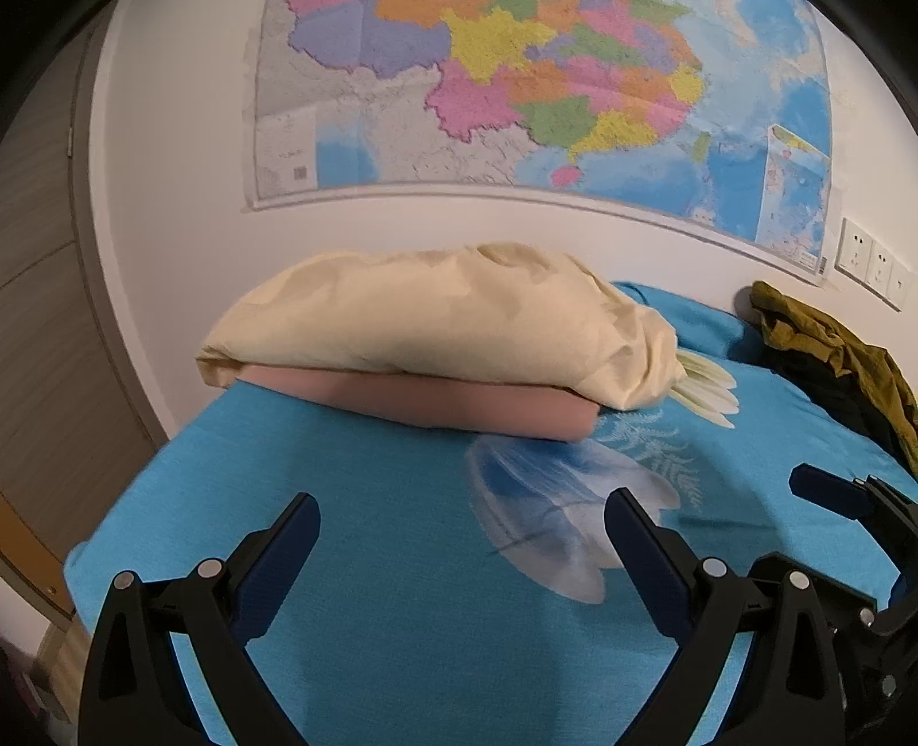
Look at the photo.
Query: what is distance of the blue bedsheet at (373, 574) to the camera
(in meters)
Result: approx. 0.152 m
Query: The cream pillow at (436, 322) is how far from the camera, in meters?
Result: approx. 0.217 m
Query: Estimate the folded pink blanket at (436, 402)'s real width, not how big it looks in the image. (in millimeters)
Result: approx. 34 mm
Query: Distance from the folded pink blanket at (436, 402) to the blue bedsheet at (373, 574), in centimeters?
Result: approx. 11.5 cm
